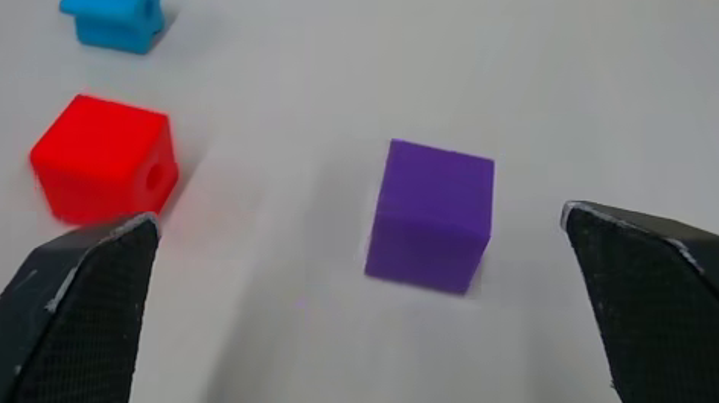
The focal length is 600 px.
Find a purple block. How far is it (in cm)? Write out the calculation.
Location: (430, 215)
Edges: (419, 286), (447, 150)
Span in pixels = √((447 - 419)² + (286 - 150)²) = 139 px
True span ≈ 3.7 cm
Distance from the camera = focal length × true span / span in pixels = 600 × 3.7 / 139 = 16.0 cm
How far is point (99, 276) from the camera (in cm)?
7.5
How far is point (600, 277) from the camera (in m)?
0.09
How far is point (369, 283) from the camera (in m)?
0.16
